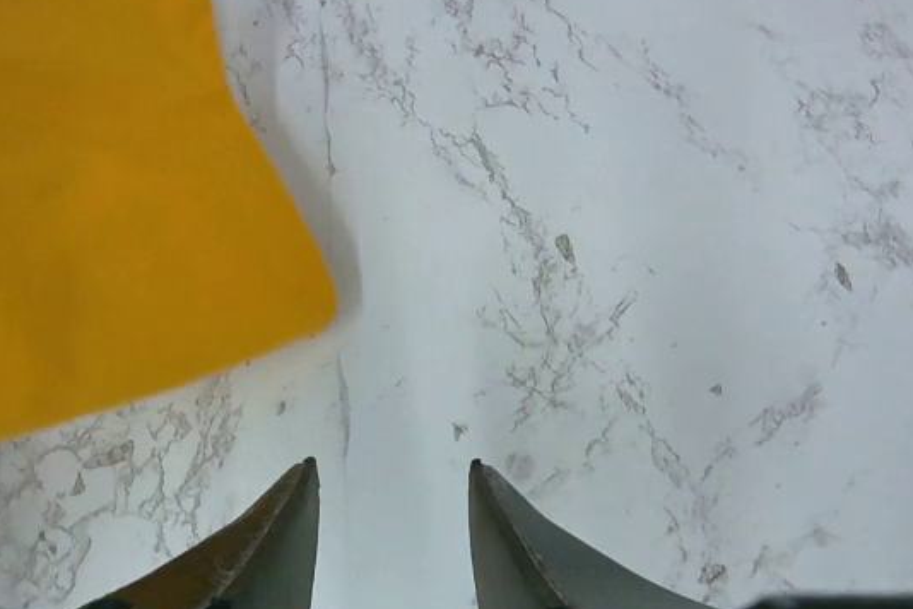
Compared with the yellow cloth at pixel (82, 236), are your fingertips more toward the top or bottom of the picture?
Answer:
The fingertips are closer to the bottom edge than the yellow cloth at pixel (82, 236).
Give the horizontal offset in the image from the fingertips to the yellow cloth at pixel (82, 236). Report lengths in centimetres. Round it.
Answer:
Estimate: 14 centimetres to the left.
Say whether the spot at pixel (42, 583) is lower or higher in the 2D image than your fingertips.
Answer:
In the 2D image, the spot at pixel (42, 583) appears lower than the fingertips.
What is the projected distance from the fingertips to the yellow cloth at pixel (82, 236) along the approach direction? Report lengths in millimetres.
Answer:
About 159 millimetres.
